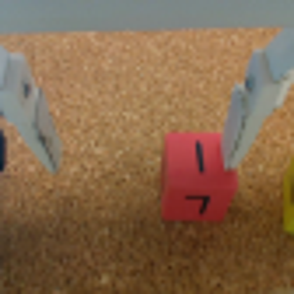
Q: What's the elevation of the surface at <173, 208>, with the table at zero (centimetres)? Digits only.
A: 1.7
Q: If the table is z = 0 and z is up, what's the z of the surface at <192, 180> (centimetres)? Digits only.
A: 4.0
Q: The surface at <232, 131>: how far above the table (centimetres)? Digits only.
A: 5.2
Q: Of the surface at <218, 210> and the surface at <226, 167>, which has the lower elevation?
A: surface at <218, 210>
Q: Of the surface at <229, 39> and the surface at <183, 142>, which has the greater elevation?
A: surface at <183, 142>
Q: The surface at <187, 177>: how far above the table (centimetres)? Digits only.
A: 4.0
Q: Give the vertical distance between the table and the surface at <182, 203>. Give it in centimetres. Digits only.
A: 2.2
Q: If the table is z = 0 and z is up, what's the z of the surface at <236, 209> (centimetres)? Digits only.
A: 0.0
